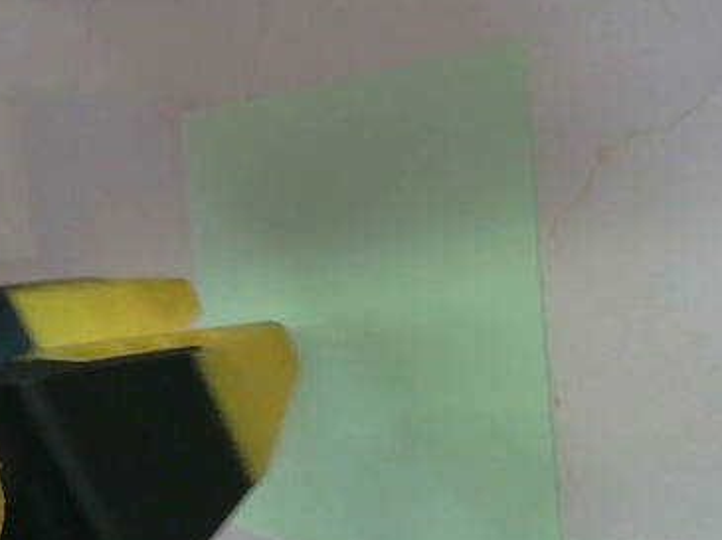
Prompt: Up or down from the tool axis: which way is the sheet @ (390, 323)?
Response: down

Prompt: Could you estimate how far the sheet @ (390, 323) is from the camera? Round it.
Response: about 28 cm

